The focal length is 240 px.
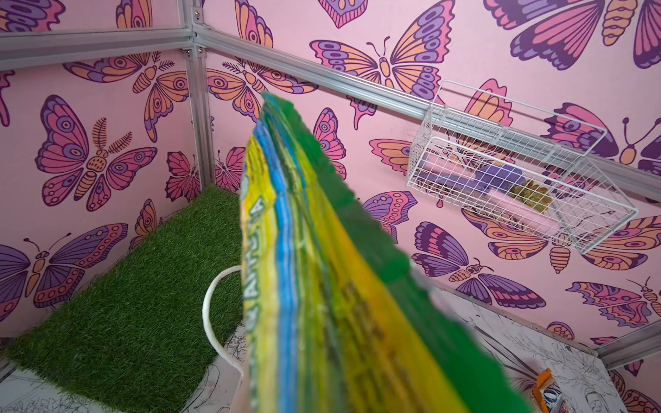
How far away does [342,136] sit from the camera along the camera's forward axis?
1.828 ft

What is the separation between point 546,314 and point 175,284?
0.927 meters

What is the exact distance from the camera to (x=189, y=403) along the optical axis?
0.382 m

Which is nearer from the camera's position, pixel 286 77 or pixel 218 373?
pixel 218 373

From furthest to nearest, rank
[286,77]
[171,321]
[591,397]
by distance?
[591,397] > [286,77] > [171,321]

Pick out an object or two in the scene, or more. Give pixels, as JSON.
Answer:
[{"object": "green-yellow packet", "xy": [319, 286]}]

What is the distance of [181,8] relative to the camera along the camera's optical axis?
18.24 inches

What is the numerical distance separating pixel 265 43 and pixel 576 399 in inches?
38.57

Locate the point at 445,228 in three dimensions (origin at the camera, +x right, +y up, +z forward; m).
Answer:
(0.288, -0.052, 0.610)

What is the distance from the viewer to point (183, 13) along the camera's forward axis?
469mm

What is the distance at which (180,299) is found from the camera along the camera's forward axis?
1.567 feet

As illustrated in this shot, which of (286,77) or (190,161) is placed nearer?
(286,77)

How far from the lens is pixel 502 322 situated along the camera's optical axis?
0.639 metres

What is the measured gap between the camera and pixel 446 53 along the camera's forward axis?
42.3 cm

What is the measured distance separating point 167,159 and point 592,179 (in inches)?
34.76

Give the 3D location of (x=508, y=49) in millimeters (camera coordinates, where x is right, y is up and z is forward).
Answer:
(292, 242, 398)

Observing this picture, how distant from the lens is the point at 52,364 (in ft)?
1.176

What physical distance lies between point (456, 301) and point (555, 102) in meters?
0.467
